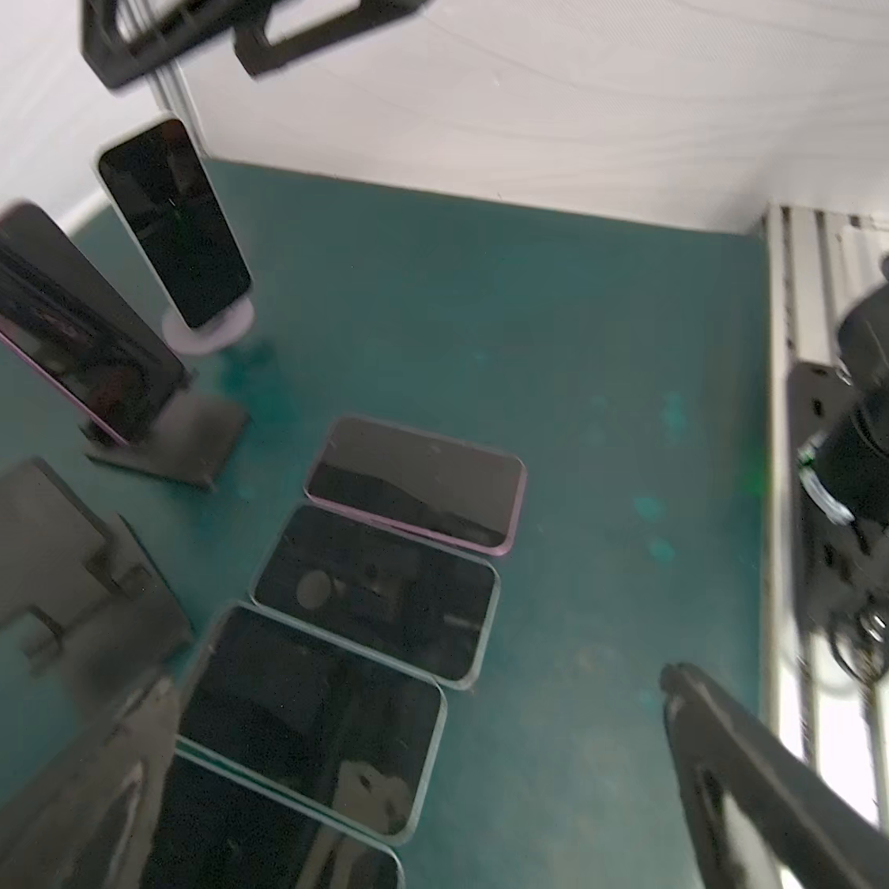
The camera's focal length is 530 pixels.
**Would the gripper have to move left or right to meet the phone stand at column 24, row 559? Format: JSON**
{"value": "left"}

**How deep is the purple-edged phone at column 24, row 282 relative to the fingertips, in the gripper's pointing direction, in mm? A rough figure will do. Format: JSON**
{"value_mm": 245}

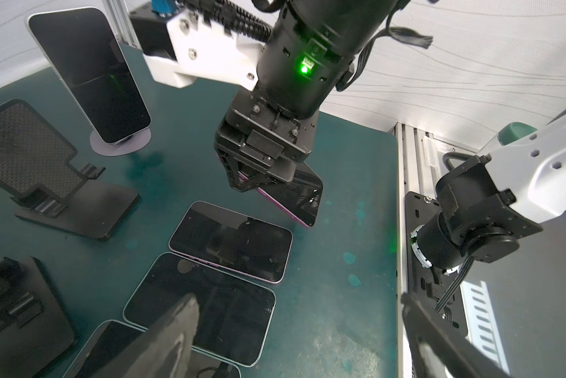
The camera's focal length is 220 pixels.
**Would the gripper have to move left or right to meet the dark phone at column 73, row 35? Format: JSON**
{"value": "left"}

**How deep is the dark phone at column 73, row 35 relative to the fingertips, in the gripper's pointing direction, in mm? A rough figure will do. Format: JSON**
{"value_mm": 222}

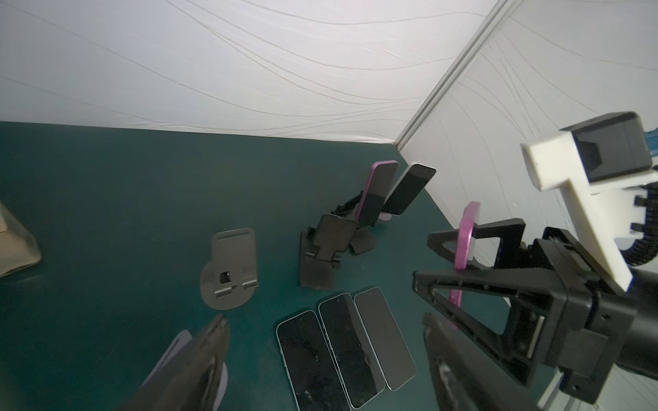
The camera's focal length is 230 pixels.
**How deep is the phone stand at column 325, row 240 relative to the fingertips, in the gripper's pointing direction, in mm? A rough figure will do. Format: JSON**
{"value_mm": 266}

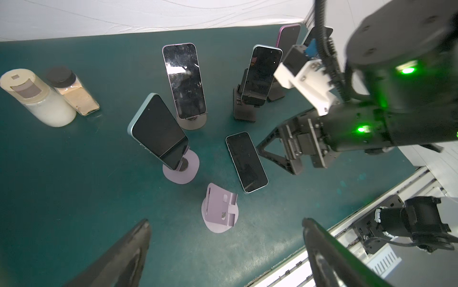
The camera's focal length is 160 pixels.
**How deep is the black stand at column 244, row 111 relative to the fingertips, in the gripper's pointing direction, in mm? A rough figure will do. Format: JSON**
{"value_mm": 408}

